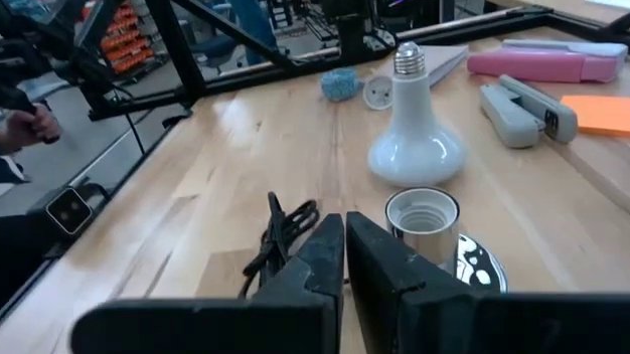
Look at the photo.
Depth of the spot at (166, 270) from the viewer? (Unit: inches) The camera is 11.8 in from the spot at (166, 270).
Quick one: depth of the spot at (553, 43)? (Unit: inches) Depth: 17.5 in.
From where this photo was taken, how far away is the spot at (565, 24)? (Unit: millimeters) Roughly 557 mm.
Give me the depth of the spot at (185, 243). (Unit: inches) 12.7 in, roughly.
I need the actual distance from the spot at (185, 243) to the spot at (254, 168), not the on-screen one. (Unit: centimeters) I'd say 12.9 cm.
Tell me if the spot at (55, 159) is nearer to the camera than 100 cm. No.
